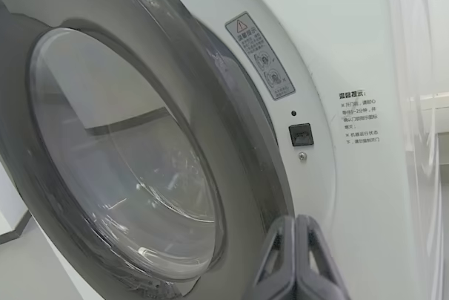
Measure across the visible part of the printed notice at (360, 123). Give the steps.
True span ≈ 4.7 cm
Edge pixels: (357, 90), (363, 144)
Span in pixels = √((363 − 357)² + (144 − 90)²) = 54 px
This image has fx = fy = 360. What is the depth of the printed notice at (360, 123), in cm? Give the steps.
Depth = focal length × true span ÷ span in pixels = 360 × 4.7 ÷ 54 = 31.3 cm
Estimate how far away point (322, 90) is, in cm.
30.4
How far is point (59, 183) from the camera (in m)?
0.507
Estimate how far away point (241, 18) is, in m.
0.322
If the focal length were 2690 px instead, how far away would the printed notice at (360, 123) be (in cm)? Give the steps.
Depth = focal length × true span ÷ span in pixels = 2690 × 4.7 ÷ 54 = 234.1 cm
